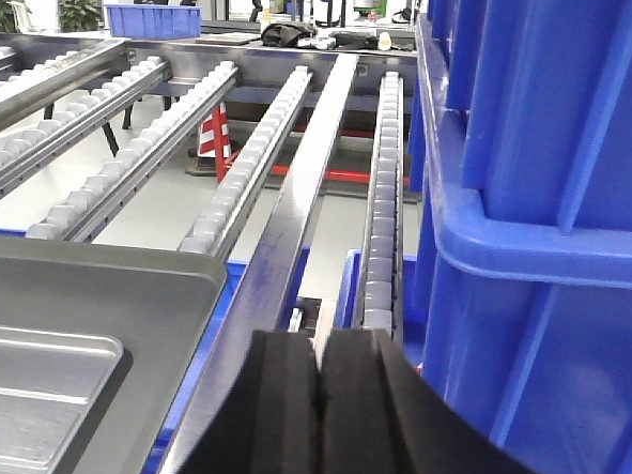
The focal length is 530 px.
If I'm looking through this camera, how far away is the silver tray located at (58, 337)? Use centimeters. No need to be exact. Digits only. 37
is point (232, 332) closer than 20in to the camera yep
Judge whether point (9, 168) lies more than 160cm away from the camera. nope
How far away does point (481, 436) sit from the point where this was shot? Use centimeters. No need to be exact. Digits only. 8
